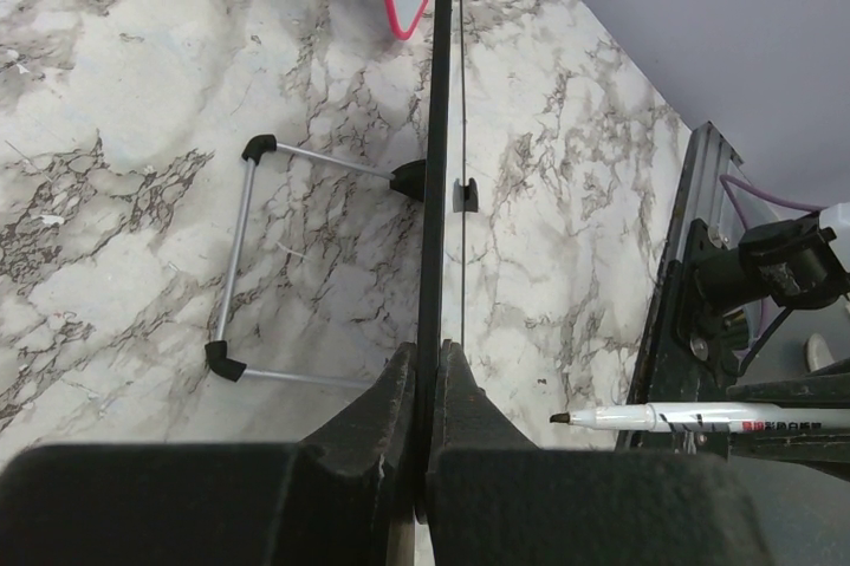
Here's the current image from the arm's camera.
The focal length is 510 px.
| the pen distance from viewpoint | 174 mm |
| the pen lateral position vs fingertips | Right 79 mm |
